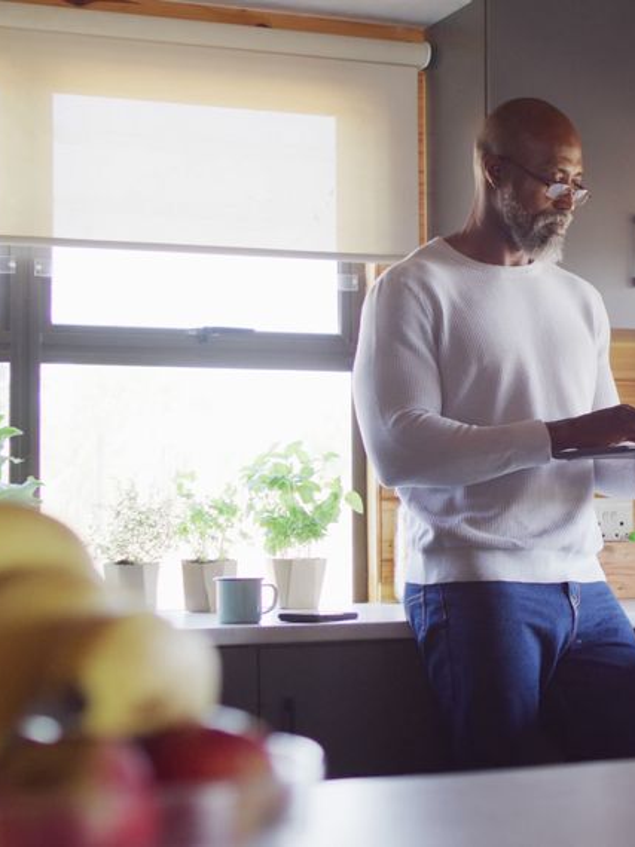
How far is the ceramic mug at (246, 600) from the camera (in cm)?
281.2
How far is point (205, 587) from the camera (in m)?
3.23
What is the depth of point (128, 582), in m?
3.19
